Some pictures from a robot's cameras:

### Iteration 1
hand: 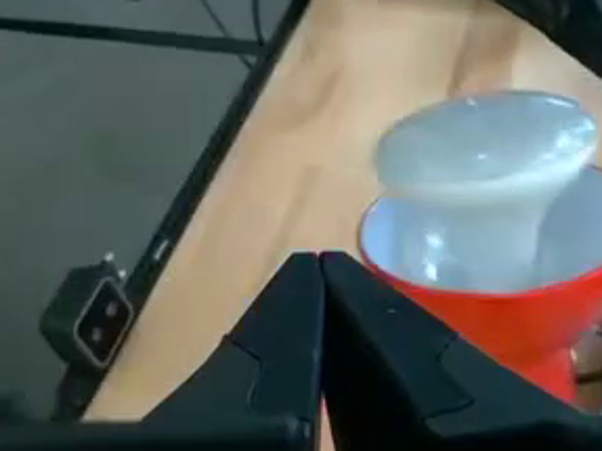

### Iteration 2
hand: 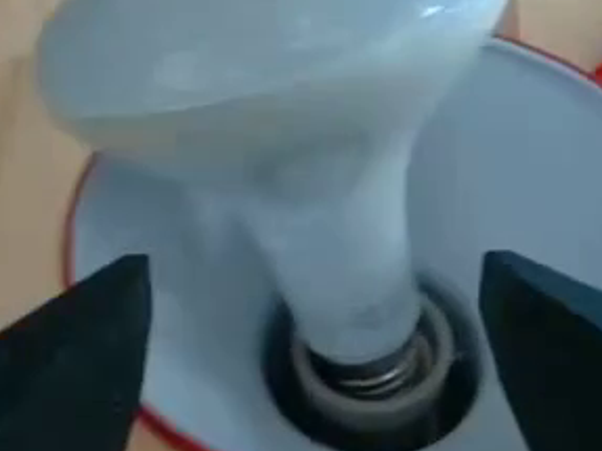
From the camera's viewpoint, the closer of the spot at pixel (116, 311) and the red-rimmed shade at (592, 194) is the spot at pixel (116, 311).
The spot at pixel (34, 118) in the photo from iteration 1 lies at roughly 72 in from the camera.
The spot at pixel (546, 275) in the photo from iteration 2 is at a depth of 4 in.
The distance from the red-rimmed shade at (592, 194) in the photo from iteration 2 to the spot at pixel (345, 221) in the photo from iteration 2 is 2 in.
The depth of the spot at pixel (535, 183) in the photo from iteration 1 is 11 in.
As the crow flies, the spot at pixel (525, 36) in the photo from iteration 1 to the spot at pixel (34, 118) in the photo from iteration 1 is 61 in.
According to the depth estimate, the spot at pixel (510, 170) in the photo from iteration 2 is 7 in from the camera.
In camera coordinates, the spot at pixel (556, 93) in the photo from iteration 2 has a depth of 6 in.
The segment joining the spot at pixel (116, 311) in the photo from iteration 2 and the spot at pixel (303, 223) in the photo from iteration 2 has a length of 2 in.
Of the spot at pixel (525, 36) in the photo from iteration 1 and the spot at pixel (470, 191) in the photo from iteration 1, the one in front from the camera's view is the spot at pixel (470, 191) in the photo from iteration 1.
